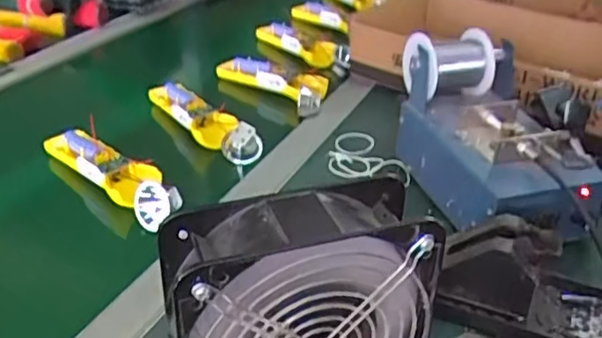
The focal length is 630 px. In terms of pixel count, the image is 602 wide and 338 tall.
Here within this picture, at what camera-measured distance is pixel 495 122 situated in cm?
59.5

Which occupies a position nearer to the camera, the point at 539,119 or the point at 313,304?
the point at 313,304

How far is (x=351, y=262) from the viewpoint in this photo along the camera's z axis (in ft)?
1.05

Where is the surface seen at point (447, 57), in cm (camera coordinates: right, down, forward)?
(14.8, -11.2, 63.1)

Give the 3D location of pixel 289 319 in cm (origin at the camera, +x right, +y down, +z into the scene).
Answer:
(-0.6, 7.9, 32.7)

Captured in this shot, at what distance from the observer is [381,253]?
327mm

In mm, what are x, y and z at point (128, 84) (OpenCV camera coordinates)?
(-318, -157, 1157)

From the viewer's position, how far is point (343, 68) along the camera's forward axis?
0.95 m

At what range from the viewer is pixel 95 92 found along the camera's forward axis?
3.899ft

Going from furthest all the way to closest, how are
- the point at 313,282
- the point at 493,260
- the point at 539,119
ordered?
the point at 539,119, the point at 493,260, the point at 313,282

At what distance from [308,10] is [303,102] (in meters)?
0.46

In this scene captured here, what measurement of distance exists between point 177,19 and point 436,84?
73.0 cm

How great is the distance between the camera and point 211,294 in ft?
0.99

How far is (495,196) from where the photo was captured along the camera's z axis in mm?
506

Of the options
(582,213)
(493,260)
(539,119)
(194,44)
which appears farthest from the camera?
(194,44)

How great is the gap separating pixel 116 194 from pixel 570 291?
0.41 meters

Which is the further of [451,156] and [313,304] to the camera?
[451,156]

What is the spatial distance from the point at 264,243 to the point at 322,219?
0.114 feet

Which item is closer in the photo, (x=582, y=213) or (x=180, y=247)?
(x=180, y=247)

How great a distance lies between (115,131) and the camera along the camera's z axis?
124.5 cm

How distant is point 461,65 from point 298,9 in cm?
62.8

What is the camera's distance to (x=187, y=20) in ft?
3.93

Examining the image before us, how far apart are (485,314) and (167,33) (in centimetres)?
92.8
